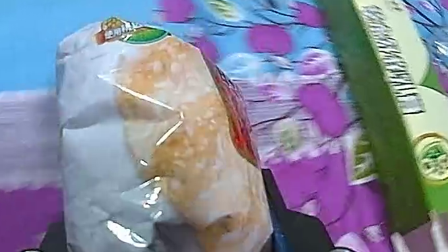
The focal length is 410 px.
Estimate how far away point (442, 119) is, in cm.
15.5
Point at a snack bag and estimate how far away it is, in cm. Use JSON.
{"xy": [165, 160], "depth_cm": 9.1}
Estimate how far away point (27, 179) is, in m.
0.139
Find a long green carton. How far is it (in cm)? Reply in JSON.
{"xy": [396, 88], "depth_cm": 16.1}
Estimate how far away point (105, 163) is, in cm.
9.3
